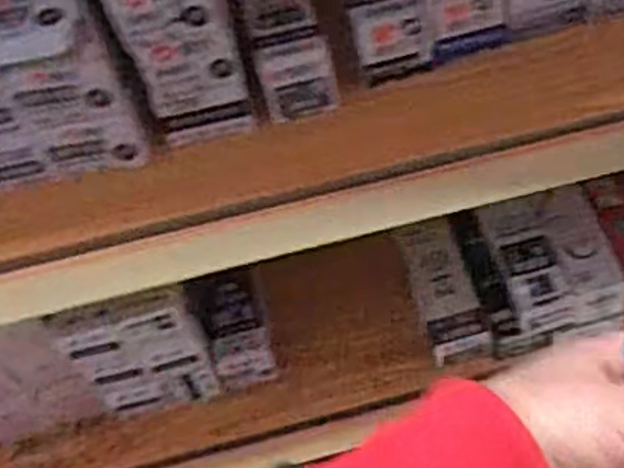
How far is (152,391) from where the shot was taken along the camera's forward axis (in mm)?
751

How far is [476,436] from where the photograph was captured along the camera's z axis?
273mm

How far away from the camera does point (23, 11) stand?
0.488 metres

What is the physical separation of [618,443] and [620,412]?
1.1cm

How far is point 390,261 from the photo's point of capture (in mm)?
777

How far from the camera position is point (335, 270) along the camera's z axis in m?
0.782

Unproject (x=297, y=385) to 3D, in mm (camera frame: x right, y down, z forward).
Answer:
(-10, 140, 788)

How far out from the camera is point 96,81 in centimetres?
52.0

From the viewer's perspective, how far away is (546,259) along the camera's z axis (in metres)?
0.701

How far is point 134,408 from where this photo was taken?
766 millimetres

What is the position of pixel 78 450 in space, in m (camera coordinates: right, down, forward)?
(-0.193, 0.187, 0.757)

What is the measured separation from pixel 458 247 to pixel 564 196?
106mm

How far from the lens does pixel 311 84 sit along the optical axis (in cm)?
56.0

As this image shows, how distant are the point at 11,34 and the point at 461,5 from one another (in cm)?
25.9

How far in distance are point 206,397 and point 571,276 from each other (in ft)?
1.082

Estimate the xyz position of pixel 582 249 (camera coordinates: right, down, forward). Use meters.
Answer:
(0.228, 0.013, 0.699)
